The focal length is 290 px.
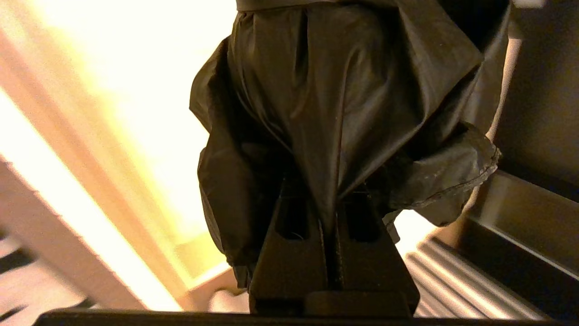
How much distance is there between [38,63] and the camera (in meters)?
0.424

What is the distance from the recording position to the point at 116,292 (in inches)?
20.99

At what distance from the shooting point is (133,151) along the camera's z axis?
56.4cm

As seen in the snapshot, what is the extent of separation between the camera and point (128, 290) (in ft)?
1.783
